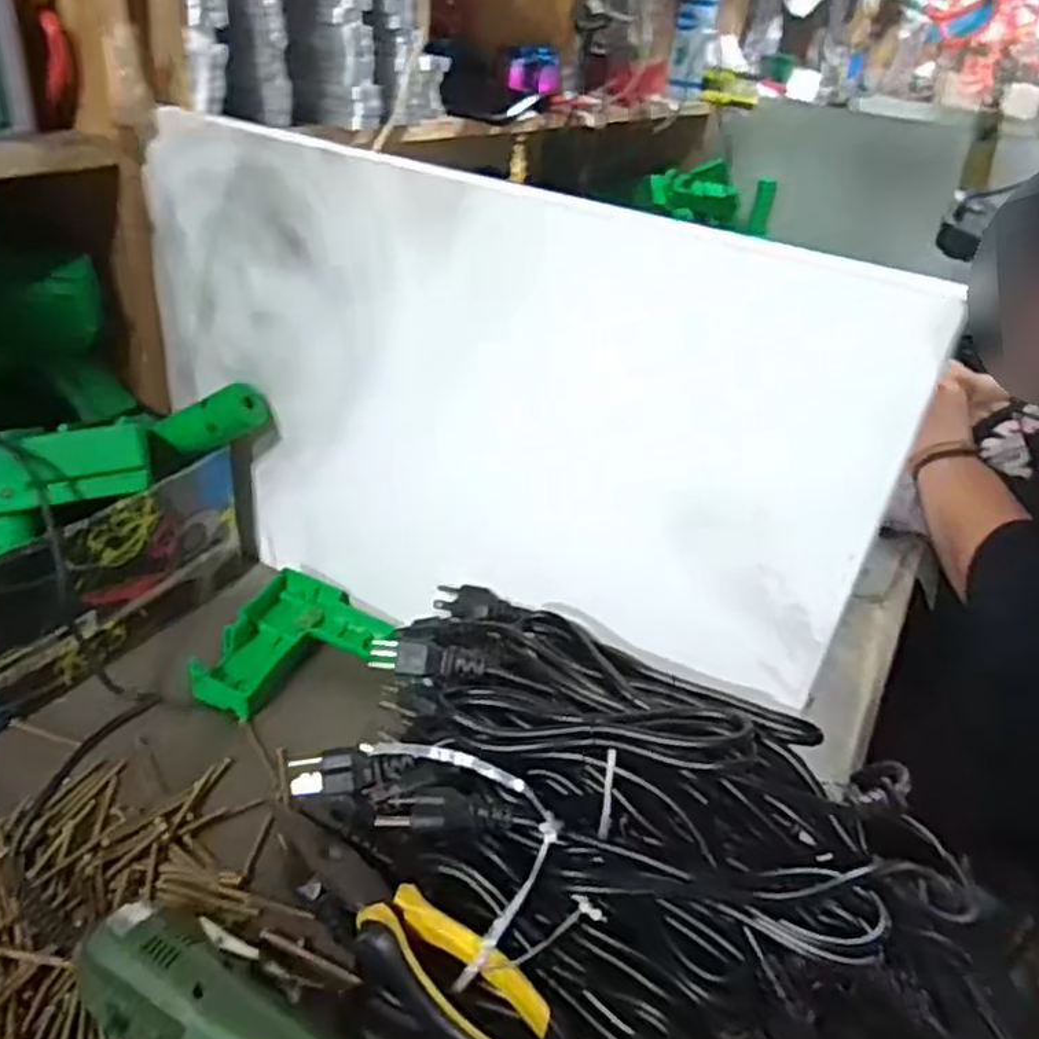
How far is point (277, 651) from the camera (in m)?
0.565
